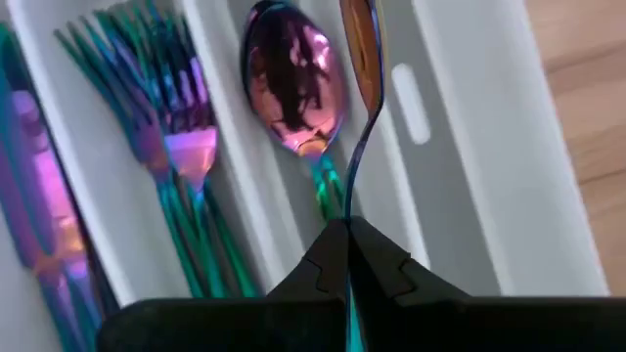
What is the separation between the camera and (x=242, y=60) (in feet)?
0.487

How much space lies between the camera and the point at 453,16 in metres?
0.168

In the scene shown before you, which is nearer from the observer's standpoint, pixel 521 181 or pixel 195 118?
pixel 195 118

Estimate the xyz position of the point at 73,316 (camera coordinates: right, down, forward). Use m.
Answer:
(-0.110, 0.062, 0.142)

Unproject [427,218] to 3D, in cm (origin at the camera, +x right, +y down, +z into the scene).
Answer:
(6.0, 2.1, 16.9)

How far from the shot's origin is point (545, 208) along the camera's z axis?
17.5cm

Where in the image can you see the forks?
[160, 116]

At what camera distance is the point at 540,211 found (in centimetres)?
17.5

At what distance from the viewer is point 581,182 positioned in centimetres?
17.7

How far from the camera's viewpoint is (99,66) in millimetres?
142

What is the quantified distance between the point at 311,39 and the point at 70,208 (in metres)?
0.135

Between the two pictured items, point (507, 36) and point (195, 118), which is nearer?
point (195, 118)

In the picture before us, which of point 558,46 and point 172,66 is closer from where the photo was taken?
point 172,66

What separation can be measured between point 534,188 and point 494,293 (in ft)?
0.205

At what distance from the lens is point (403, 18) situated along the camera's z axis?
0.166 metres

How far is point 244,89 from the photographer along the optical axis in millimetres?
151

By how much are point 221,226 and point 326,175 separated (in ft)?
0.189

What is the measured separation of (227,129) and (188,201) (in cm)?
4.8
